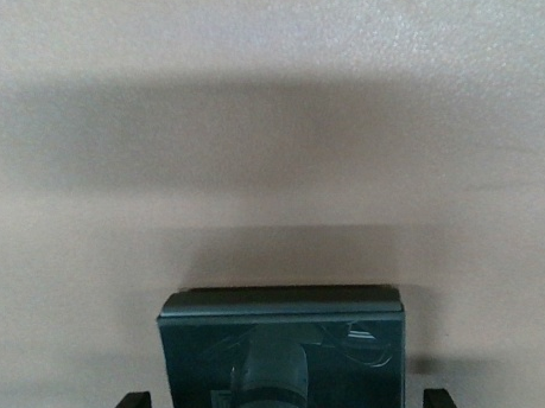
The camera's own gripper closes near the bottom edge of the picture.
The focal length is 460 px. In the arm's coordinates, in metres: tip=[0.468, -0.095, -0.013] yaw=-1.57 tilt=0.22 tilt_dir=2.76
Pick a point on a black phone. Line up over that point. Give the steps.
Black phone: at (280, 396)
Spot straight below the gripper: (288, 399)
Error right in the image ~ 0.002 m
Error up in the image ~ 0.022 m
Image right, in the arm's axes = (cos(yaw), sin(yaw)) = (cos(-1.57), sin(-1.57)) = (0.001, -1.000)
Image up, in the arm's axes = (-sin(yaw), cos(yaw)) = (1.000, 0.001)
Move = error right * image right + error up * image up = 0.002 * (0.001, -1.000) + 0.022 * (1.000, 0.001) = (0.022, -0.002) m
Goal = tip + move = (0.468, -0.095) + (0.022, -0.002) = (0.490, -0.097) m
Distance to move = sqrt(0.022**2 + (-0.002)**2) = 0.022 m
Lined up before the move (within 0.02 m)? 0.022 >= 0.02, so no
